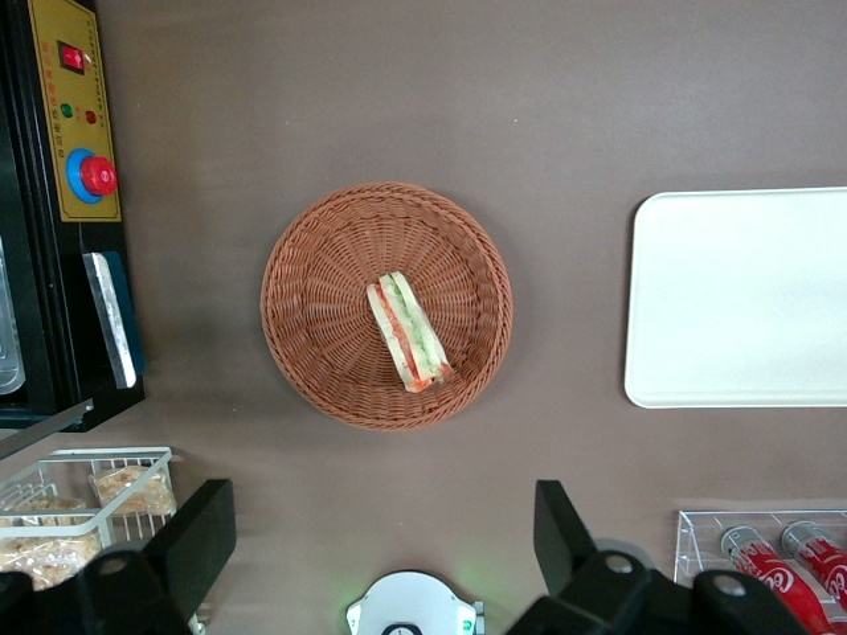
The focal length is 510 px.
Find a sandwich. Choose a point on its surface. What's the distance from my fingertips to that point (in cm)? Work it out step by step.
Where the fingertips would meet: at (388, 488), depth ~ 16.3 cm
Sandwich: at (416, 349), depth ~ 55.3 cm
Forward = object depth - fingertip depth = 55.3 - 16.3 = 39.0 cm
Right of the fingertips ~ 0.1 cm
Down from the fingertips ~ -2.5 cm
Total distance = sqrt(forward**2 + right**2 + down**2) = sqrt(39.0**2 + 0.1**2 + (-2.5)**2) = 39.1 cm
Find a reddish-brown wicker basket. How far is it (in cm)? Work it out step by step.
Location: (372, 230)
Opposite edges: (261, 306), (511, 306)
Size in pixels = 511 - 261 = 250 px
True size ~ 29.2 cm
Distance = focal length * true size / size in pixels = 510 * 29.2 / 250 = 59.6 cm
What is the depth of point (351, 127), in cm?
60.3
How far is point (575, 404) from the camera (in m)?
0.665
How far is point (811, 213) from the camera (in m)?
0.590
